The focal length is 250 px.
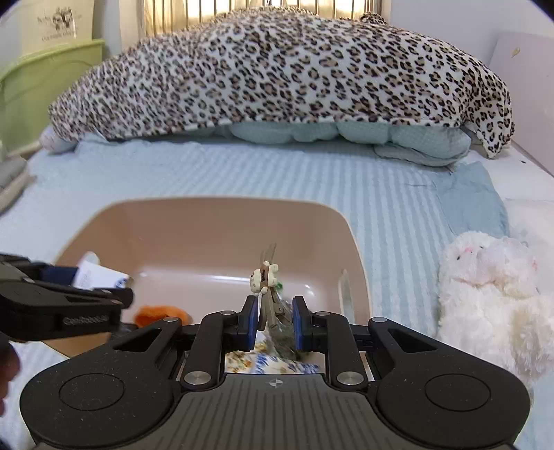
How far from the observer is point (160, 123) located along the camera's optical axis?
63.3cm

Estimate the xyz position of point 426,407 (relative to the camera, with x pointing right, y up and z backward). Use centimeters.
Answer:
(3.4, -3.7, -4.2)

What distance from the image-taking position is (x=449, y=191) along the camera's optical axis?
1.624 ft

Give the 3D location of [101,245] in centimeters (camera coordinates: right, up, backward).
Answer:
(-21.5, -0.2, -26.8)

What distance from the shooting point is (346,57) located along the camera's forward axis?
1.483 ft

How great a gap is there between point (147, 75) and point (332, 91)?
0.523m

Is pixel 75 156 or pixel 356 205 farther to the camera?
pixel 75 156

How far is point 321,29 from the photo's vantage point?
0.468m

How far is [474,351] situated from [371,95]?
542 millimetres

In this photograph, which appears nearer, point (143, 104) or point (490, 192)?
point (490, 192)

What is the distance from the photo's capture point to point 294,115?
0.563 metres

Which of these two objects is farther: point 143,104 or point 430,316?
point 143,104

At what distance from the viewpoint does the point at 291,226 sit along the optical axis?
28.2 centimetres

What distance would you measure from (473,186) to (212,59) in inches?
27.53

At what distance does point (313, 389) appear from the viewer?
0.054 metres

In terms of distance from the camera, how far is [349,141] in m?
0.699

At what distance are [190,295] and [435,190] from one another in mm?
540
